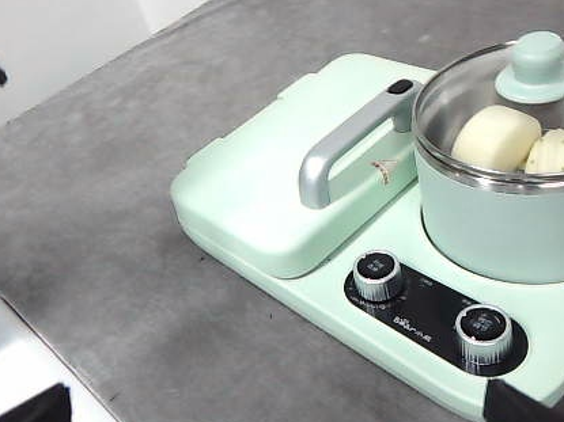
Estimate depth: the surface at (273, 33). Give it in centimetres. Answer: Around 91.4 cm.
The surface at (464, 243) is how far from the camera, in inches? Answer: Close to 16.3 in.
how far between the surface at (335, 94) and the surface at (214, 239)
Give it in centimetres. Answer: I get 18.3 cm.
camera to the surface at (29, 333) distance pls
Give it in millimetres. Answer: Close to 564 mm.
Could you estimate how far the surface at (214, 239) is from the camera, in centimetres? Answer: Somewhere near 50.6 cm.
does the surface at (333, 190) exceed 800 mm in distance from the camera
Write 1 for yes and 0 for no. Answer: 0
